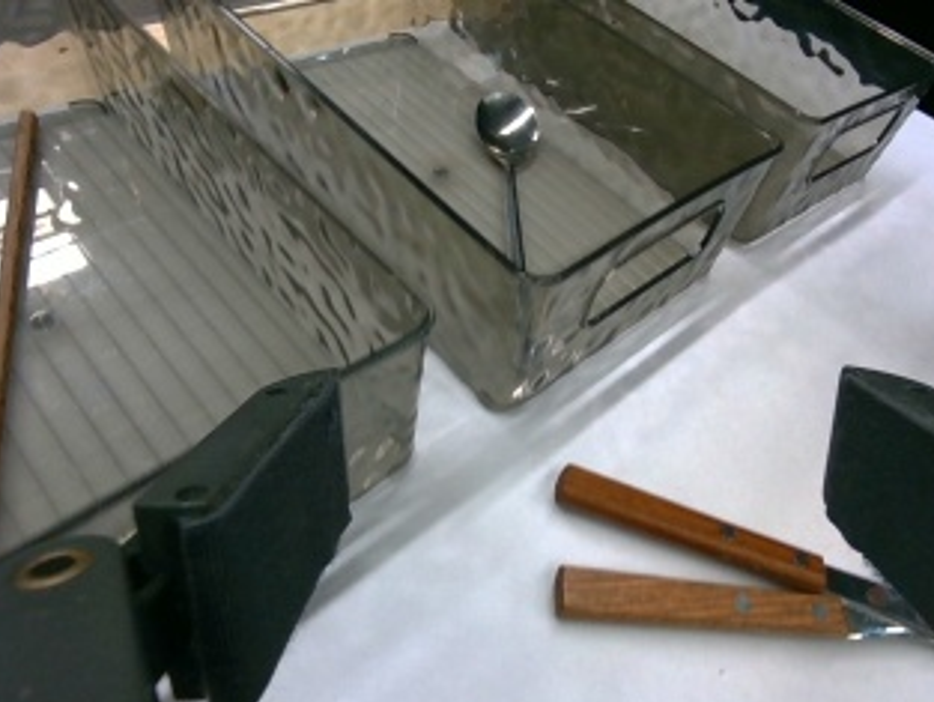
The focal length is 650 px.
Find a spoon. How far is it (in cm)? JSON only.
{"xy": [508, 129], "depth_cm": 34.3}
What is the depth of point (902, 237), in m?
0.39
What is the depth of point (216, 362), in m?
0.24
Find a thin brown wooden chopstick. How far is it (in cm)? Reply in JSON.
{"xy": [13, 276], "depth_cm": 24.2}
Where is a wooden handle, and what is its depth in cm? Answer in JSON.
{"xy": [586, 491], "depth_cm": 22.7}
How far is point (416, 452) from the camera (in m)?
0.24
